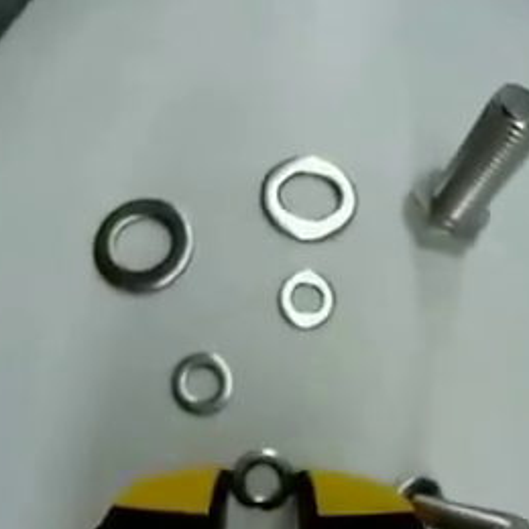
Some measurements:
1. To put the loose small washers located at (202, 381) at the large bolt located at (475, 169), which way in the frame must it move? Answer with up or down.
Up
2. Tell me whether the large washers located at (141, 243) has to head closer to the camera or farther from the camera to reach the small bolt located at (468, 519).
Closer
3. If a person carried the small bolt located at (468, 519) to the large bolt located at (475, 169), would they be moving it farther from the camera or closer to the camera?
Farther
